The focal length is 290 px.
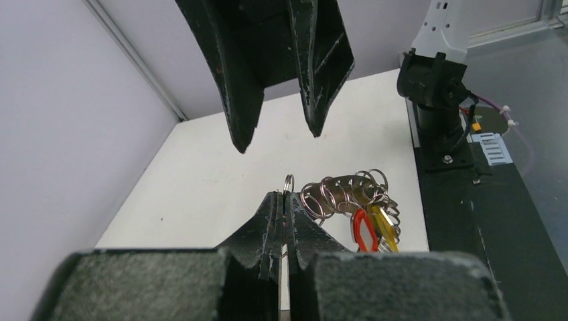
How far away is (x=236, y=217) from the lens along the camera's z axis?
538 mm

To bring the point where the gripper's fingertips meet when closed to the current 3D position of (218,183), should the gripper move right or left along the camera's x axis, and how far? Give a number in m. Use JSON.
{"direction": "left", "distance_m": 0.151}

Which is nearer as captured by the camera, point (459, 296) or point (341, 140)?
point (459, 296)

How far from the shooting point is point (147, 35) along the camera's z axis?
0.829 m

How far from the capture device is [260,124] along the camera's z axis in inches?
29.19

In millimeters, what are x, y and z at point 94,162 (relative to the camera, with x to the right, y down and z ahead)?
(-479, -3, 715)

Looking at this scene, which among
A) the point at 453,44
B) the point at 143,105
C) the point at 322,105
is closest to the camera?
the point at 322,105

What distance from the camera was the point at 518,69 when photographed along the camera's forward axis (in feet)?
1.758

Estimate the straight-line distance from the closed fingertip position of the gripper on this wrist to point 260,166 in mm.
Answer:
471

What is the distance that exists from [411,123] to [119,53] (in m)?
0.801

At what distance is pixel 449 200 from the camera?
40.9 centimetres

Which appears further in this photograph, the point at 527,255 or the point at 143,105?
the point at 143,105

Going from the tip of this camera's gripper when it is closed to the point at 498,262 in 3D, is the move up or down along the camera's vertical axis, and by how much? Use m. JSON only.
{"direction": "down", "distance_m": 0.095}

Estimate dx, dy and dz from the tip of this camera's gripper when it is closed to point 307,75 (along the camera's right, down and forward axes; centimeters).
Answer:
(1.2, -6.5, 0.6)

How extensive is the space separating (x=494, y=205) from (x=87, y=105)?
34.07 inches

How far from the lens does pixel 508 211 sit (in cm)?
36.9

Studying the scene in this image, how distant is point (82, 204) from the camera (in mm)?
674

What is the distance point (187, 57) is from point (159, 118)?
21.3 cm

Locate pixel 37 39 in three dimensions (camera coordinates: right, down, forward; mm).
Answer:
(-555, -277, 638)

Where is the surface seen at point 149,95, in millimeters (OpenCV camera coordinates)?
(-430, -210, 898)

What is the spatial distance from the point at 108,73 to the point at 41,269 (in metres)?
0.500

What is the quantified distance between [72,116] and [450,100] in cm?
79.1

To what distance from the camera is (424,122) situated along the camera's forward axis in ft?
1.577

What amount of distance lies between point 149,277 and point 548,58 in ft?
2.384

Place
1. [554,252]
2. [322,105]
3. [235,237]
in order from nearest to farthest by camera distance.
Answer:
[235,237], [322,105], [554,252]

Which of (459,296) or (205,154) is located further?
(205,154)

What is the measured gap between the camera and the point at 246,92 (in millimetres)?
195
